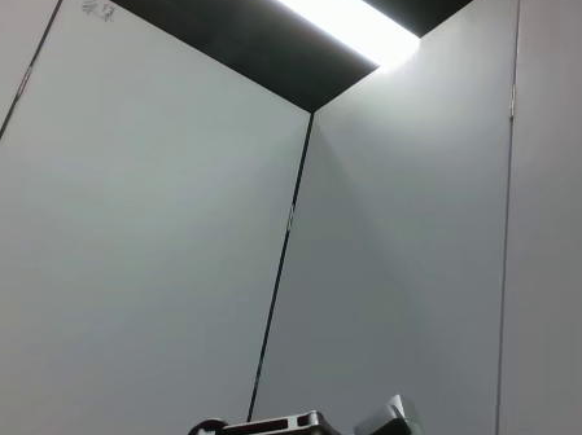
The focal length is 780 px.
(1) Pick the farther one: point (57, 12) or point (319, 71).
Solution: point (319, 71)
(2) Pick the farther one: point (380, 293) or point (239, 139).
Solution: point (239, 139)
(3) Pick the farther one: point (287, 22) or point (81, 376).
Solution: point (287, 22)
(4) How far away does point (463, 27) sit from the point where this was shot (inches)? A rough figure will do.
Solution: 39
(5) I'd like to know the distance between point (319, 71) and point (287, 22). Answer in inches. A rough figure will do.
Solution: 13
